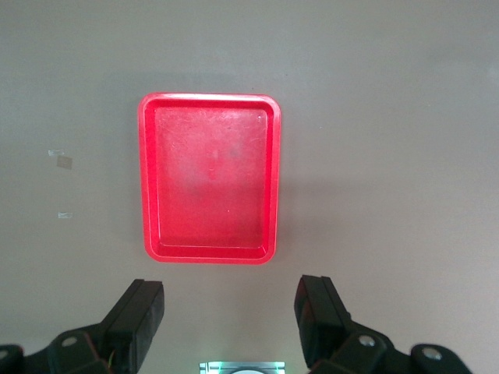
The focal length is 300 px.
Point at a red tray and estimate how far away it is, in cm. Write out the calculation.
Location: (208, 146)
Opposite edges: (206, 263), (209, 94)
Size in the image = √((209 − 206)² + (263 − 94)²) = 169 px
Real size ≈ 33.0 cm
Distance = focal length × real size / size in the image = 300 × 33.0 / 169 = 58.6 cm
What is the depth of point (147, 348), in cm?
18.5
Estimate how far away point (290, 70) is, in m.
0.564
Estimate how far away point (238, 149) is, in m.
0.594
